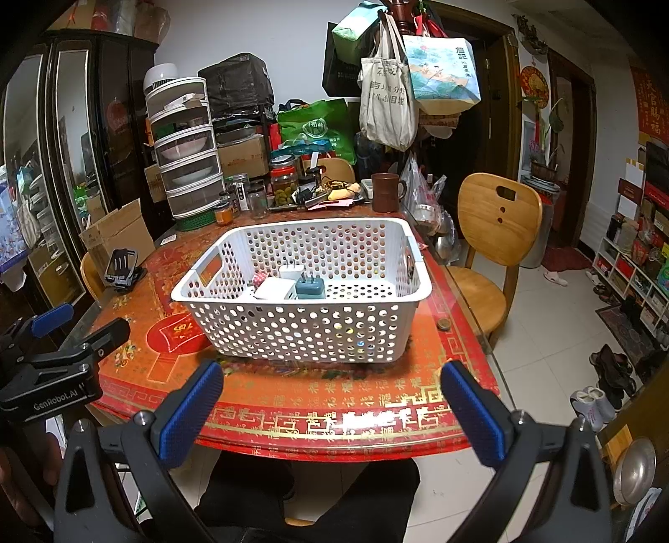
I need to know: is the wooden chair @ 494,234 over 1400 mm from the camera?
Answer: no
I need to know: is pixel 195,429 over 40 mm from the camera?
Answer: yes
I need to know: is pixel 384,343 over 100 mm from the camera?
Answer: yes
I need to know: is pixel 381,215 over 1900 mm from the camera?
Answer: no
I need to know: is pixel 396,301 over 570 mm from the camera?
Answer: no
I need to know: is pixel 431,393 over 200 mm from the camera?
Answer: yes
